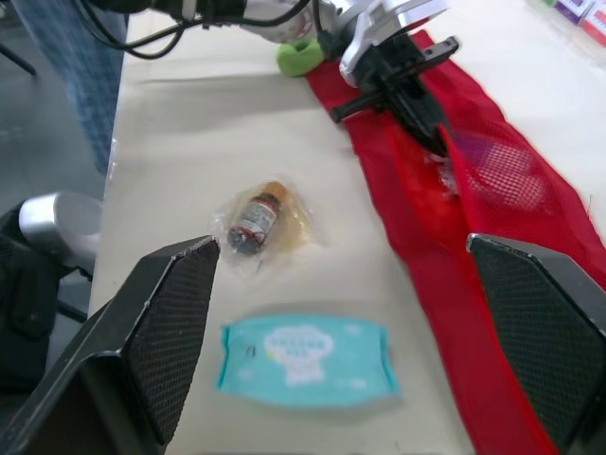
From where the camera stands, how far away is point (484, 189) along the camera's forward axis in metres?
0.28

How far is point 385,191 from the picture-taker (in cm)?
30.3

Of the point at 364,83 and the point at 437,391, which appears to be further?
the point at 364,83

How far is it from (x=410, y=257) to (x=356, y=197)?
0.07 metres

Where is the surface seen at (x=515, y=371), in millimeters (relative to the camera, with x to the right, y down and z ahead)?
(46, 31, 80)

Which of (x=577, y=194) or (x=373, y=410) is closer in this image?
(x=373, y=410)

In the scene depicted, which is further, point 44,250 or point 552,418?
point 44,250

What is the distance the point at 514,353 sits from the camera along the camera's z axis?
0.263 ft

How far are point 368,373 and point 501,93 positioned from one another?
338 millimetres

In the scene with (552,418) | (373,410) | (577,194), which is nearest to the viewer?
(552,418)

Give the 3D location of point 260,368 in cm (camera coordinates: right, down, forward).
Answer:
(-2.5, 7.7, 20.3)

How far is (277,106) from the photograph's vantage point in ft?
1.22

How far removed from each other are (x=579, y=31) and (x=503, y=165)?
0.34 meters

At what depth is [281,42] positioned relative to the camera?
36.5 cm

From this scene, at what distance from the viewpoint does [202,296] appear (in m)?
0.09

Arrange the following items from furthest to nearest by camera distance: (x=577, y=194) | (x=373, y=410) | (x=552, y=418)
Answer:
(x=577, y=194) > (x=373, y=410) > (x=552, y=418)

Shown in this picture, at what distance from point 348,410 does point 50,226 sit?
0.957 ft

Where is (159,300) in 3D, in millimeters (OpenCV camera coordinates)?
(-26, 13, 65)

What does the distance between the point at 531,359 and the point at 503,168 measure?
0.855ft

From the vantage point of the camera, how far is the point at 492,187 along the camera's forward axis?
0.28 m

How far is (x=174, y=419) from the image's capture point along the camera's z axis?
7.0 cm

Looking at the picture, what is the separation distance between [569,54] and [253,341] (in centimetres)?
50.7

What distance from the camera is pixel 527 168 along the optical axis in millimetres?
297
